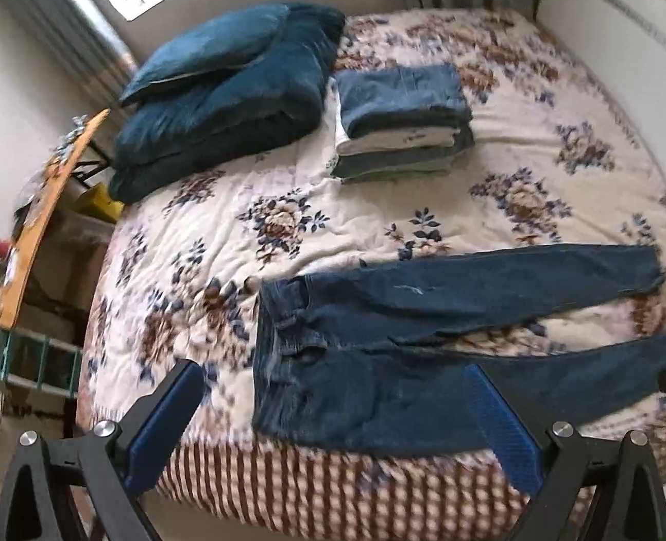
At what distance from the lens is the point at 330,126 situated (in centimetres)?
77.3

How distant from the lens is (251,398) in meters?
0.536

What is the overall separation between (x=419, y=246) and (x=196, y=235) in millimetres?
537

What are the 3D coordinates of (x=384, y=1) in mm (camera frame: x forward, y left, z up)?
(1091, -253, 1295)

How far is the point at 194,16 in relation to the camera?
1145mm

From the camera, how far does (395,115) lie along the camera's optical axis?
1.788 ft

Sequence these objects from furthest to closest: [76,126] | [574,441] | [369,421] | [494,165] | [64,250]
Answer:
[64,250] > [76,126] > [494,165] > [369,421] > [574,441]

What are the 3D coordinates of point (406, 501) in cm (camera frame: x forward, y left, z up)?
(37.4, -11.2, -34.9)

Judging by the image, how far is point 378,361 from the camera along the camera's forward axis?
1.616 feet

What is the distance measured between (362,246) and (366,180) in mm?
166

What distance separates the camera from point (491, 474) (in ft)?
1.158

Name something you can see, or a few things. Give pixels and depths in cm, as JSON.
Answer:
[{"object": "bed", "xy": [510, 166], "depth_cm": 58.4}]

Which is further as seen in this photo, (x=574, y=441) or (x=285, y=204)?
(x=285, y=204)

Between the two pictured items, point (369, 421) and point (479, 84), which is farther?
point (479, 84)

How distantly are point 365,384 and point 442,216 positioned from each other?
34.6 cm

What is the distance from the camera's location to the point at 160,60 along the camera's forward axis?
2.531 ft

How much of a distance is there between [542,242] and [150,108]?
1.137m

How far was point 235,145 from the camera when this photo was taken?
0.806 m
